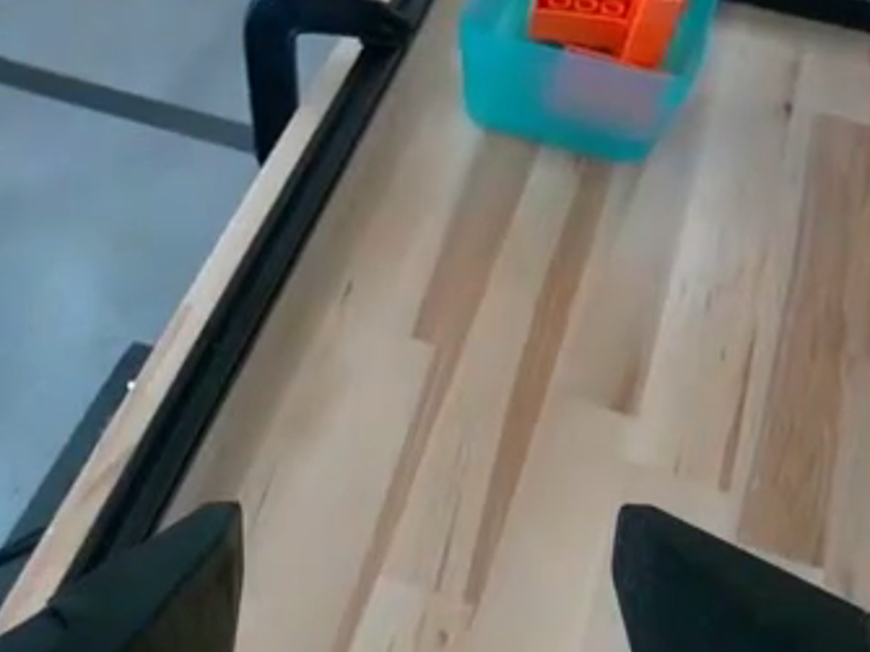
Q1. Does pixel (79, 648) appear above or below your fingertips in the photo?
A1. below

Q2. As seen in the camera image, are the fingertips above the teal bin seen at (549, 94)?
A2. no

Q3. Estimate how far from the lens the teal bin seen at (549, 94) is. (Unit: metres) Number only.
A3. 0.458

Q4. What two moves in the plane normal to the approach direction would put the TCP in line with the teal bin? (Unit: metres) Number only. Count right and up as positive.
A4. [+0.088, +0.056]

